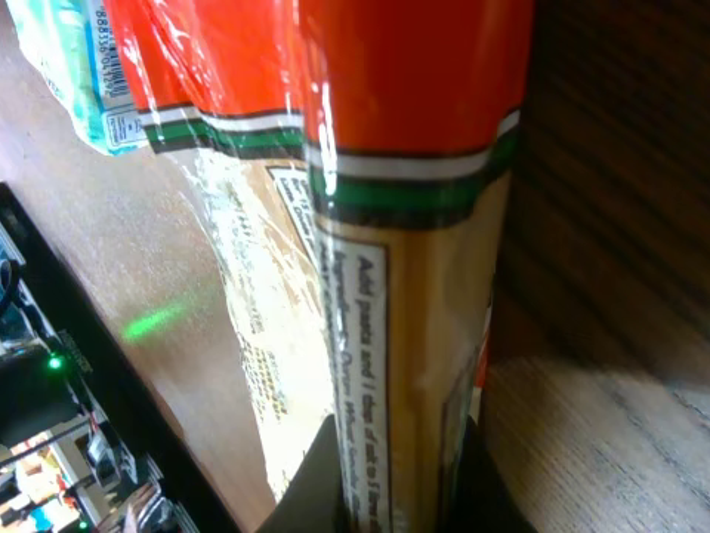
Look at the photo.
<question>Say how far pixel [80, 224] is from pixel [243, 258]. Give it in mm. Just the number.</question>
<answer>231</answer>
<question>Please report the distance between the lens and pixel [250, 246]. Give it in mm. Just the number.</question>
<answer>135</answer>
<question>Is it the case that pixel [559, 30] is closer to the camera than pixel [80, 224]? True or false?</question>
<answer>True.</answer>
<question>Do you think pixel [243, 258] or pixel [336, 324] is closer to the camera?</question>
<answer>pixel [336, 324]</answer>
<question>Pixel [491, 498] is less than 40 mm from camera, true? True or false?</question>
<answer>False.</answer>
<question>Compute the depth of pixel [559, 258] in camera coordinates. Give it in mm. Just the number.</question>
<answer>80</answer>
